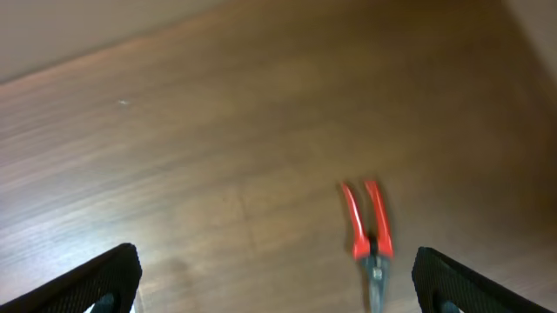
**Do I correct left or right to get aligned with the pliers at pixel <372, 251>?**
Right.

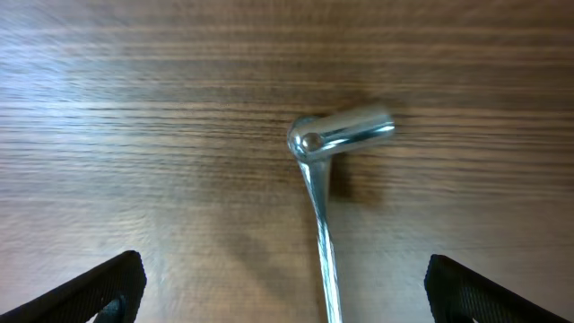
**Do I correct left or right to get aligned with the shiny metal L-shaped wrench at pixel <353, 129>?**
Right.

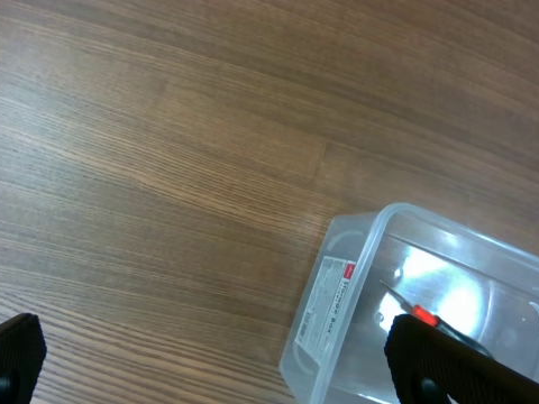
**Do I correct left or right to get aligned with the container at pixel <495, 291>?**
Right.

